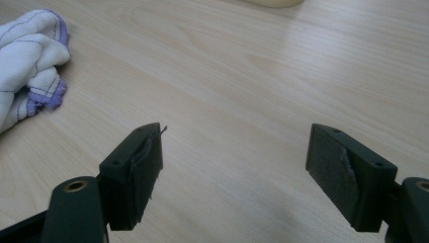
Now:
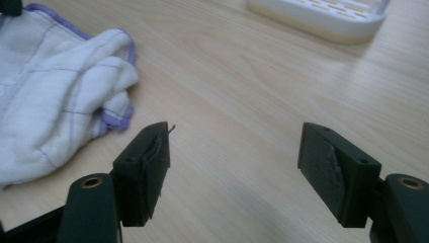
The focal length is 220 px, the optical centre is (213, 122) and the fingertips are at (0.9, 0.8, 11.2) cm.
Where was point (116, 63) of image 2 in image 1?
[38, 39]
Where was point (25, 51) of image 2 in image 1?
out of view
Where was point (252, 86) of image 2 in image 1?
[188, 53]
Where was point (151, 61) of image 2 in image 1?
[85, 39]
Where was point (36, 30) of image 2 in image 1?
out of view
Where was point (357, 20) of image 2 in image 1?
out of view
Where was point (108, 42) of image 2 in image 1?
[29, 20]
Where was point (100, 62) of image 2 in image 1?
[18, 38]
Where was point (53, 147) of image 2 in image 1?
out of view
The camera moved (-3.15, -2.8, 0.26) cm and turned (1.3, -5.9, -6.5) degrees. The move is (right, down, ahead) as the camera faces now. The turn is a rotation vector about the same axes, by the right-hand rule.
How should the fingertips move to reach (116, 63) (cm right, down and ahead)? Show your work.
Same point in image 1: (38, 39)
Lens distortion: small
With the camera's turn undone = (38, 39) rotated by (-1.3, 5.9, 6.5) degrees = (83, 34)
Shift in x = 83 − 116 = -33 px
Pixels from centre = 83 − 213 = -130 px
Depth = (focal length × move right − pixels from centre × move ahead) ÷ shift = (220 × (-3.15) − (-130) × 0.26) ÷ (-33) = (-693 − (-33.8)) ÷ (-33) = -659.2 ÷ (-33) = 20.0 cm
Right of the camera = (x − centre x) × depth ÷ focal length = (116 − 213) × 20.0 ÷ 220 = -8.8 cm
Down from the camera = (y − centre y) × depth ÷ focal length = (63 − 122) × 20.0 ÷ 220 = -5.4 cm
From the fingertips = (right, down, depth) − fingertips = (-8.8, -5.4, 20.0) − (0.9, 0.8, 11.2) = (-9.7, -6.2, 8.8) cm
Would closing now pinch that exact spot? no
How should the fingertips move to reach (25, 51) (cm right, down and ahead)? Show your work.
Same point in image 1: out of view, so can't triangulate
Estimated depth ≈ 21.2 cm
Right of the camera ≈ -18.3 cm
Down from the camera ≈ -6.9 cm
From the fingertips = (right, down, depth) − fingertips = (-18.3, -6.9, 21.2) − (0.9, 0.8, 11.2) = (-19.2, -7.7, 10.0) cm
Would closing now pinch that exact spot? no
